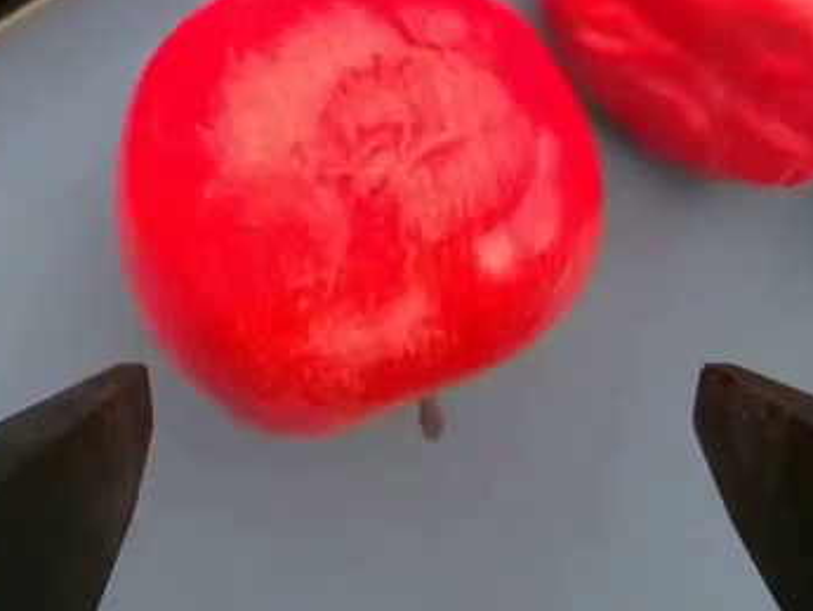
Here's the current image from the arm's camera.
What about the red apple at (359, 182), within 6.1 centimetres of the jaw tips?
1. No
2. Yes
2. Yes

